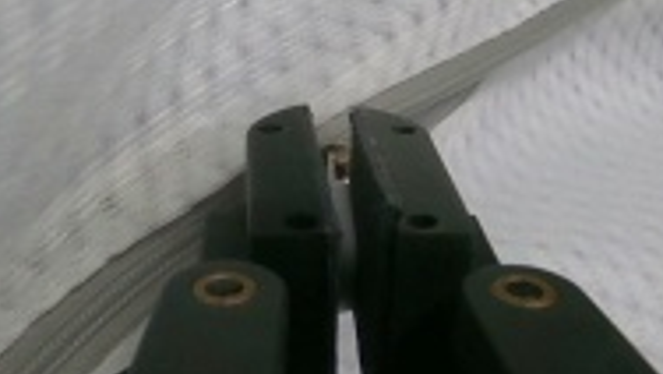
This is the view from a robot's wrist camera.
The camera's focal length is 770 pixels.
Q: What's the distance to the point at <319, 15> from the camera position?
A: Approx. 14.4 cm
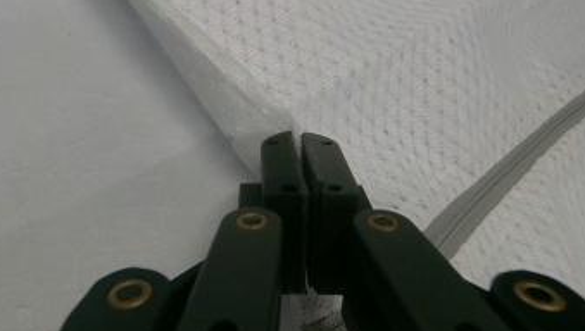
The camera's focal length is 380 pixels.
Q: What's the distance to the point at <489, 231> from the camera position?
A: Approx. 15.1 cm
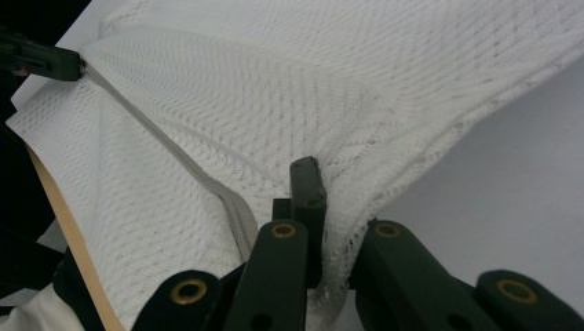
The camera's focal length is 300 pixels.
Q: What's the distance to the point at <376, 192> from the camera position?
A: Approx. 8.6 cm
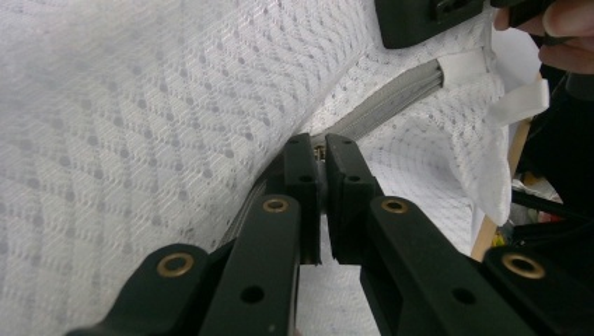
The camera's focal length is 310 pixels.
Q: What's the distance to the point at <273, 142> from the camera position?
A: Approx. 10.6 cm
